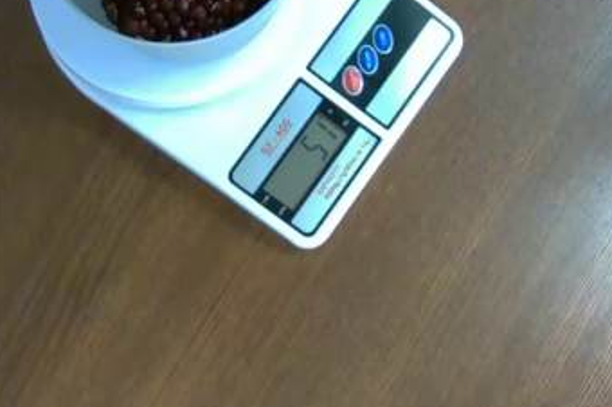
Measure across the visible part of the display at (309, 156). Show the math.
Actual span: about 5.2 cm
Endpoints: (278, 200), (333, 123)
Span in pixels = sqrt((333 - 278)^2 + (200 - 123)^2) = 95 px
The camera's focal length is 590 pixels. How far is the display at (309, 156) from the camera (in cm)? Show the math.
Distance = focal length * actual span / span in pixels = 590 * 5.2 / 95 = 32.3 cm
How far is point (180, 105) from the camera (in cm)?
29.8
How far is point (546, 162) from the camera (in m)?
0.335
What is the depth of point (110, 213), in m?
0.331
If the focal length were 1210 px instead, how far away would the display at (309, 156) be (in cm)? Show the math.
Distance = focal length * actual span / span in pixels = 1210 * 5.2 / 95 = 66.2 cm
